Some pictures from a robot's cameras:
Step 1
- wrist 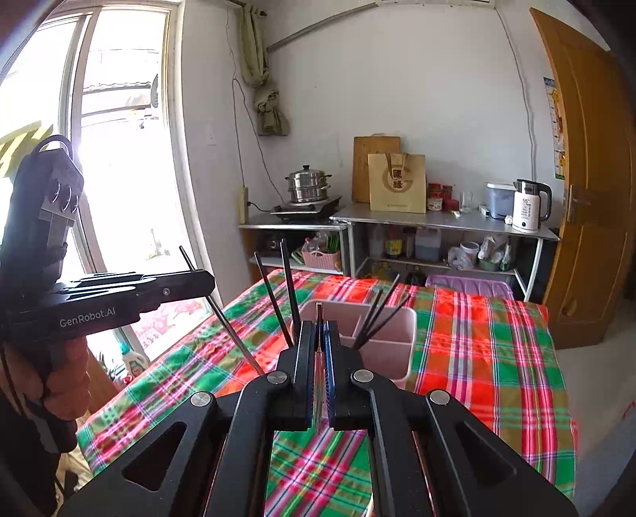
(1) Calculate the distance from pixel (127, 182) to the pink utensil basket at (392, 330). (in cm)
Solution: 332.2cm.
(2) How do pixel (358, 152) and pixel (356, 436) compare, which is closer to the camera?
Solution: Pixel (356, 436).
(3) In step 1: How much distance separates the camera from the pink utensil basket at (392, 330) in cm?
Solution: 30.8cm.
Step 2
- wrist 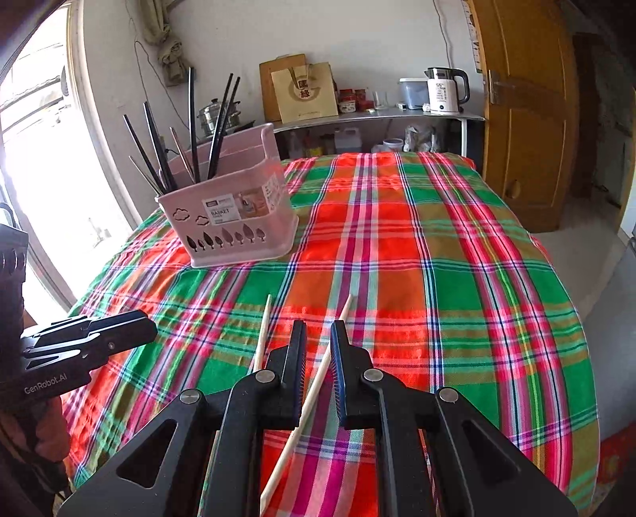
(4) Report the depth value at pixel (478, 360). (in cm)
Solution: 14.1cm.
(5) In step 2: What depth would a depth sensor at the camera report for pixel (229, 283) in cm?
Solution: 26.0cm.
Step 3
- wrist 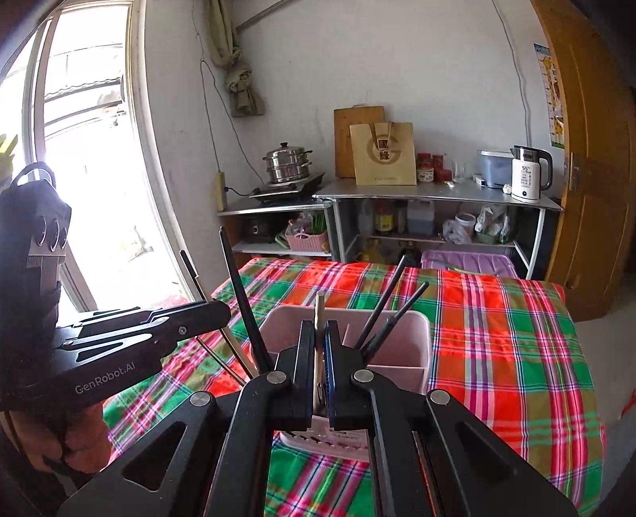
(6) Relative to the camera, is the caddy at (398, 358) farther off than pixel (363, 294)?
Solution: No.
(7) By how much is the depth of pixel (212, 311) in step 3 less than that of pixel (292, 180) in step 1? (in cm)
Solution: 126.6cm.
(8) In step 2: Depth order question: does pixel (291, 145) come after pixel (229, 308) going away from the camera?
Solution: Yes.
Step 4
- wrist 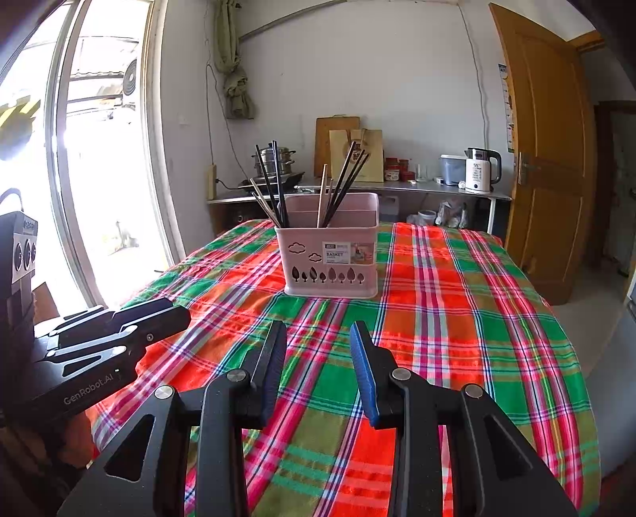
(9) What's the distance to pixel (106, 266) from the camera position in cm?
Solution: 246.2cm.
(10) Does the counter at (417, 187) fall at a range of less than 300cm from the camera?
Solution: Yes.
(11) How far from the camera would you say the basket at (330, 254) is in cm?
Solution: 34.3cm.
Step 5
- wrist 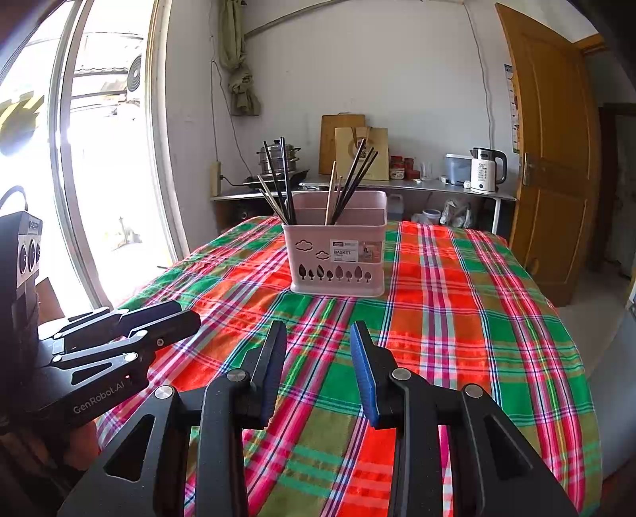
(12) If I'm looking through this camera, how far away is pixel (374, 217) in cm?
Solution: 35.0cm.
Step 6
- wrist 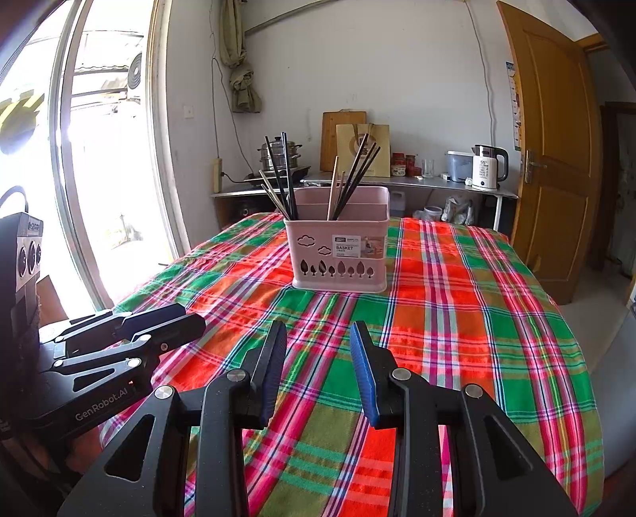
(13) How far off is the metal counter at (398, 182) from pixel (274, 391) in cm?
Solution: 127.8cm.
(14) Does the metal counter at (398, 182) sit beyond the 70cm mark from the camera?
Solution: Yes.
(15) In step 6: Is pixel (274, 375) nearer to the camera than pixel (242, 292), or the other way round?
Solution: Pixel (274, 375).
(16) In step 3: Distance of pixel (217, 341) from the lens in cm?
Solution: 40.1cm.
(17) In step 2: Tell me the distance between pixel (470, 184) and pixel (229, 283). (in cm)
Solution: 39.5cm.
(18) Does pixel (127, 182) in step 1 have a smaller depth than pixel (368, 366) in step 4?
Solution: No.
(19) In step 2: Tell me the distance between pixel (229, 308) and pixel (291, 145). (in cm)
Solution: 140.2cm.
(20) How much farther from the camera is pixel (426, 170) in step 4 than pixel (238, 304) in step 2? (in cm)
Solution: 116.6cm.
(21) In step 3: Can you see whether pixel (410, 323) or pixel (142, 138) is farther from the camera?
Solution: Pixel (142, 138).
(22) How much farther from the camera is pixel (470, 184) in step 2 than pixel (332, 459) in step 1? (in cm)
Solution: 9.6cm.
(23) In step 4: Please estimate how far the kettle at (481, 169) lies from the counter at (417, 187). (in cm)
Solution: 37.6cm.
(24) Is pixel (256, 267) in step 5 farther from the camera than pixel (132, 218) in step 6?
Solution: No.
